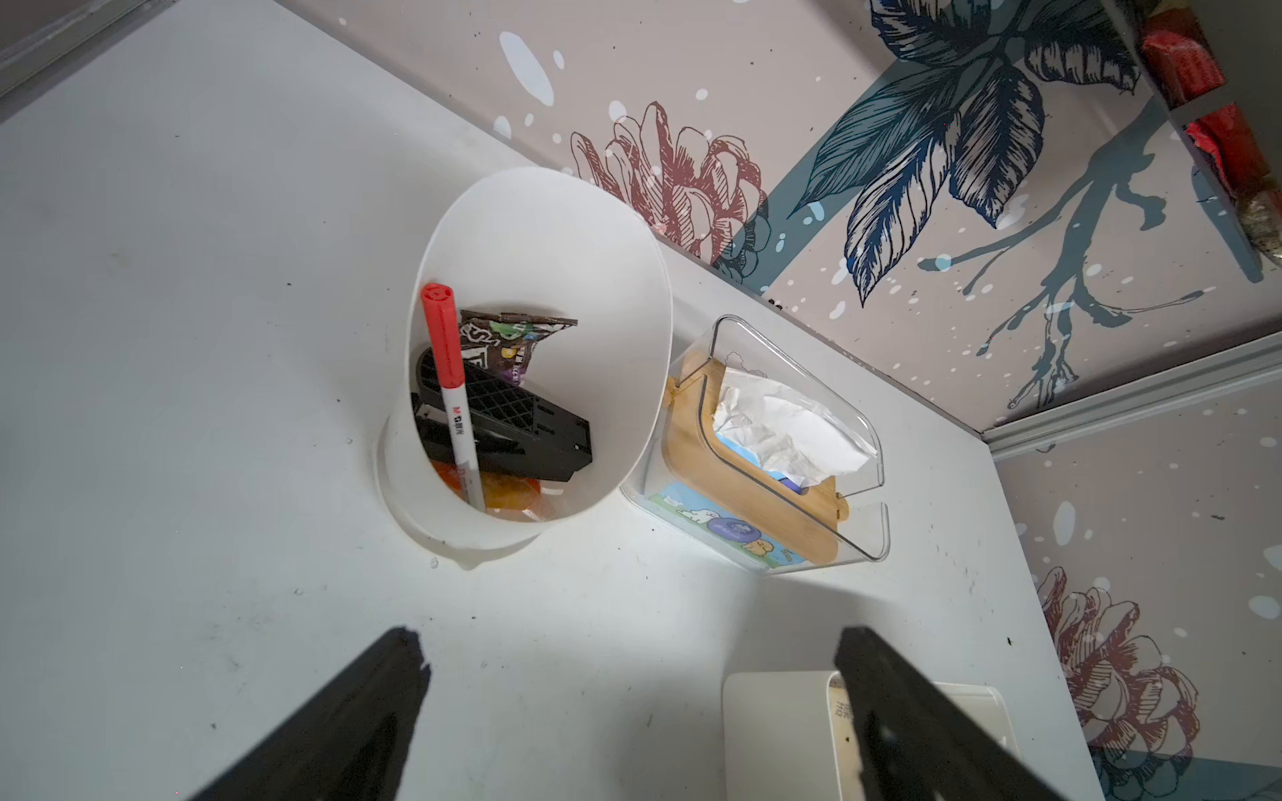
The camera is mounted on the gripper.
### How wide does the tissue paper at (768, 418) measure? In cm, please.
My estimate is 6.4 centimeters.

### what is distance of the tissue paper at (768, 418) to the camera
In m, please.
About 0.324 meters from the camera.

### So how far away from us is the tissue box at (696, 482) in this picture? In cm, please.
That's 30.4 centimeters.

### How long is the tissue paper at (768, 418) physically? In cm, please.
I'd say 11.9 centimeters.

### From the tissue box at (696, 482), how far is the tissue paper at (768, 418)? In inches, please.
Somewhere around 2.8 inches.

